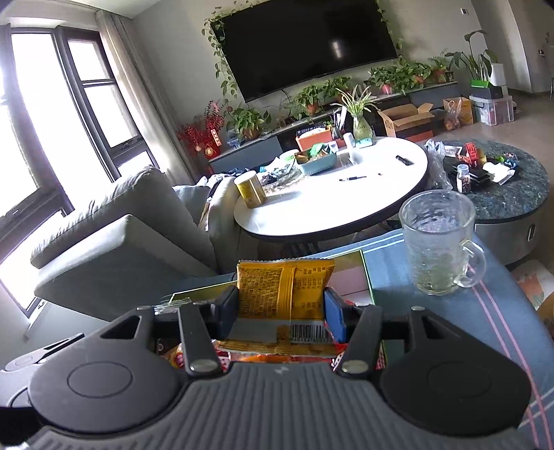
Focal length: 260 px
[request] Looking at this photo, what's the depth of the spot at (206, 203) in mm?
[reply] 786 mm.
[request] Which object, the spot at (297, 271) or the spot at (460, 109), has more distance to the camera?
[reply] The spot at (460, 109).
[request] Report the depth value at the spot at (277, 306). I need it in mm.
[reply] 122 mm.
[request] Estimate depth: the spot at (138, 155). I need it in mm.
[reply] 1773 mm.
[request] How far are the spot at (277, 306) and the spot at (72, 223) from each other in mm?
[reply] 601 mm.
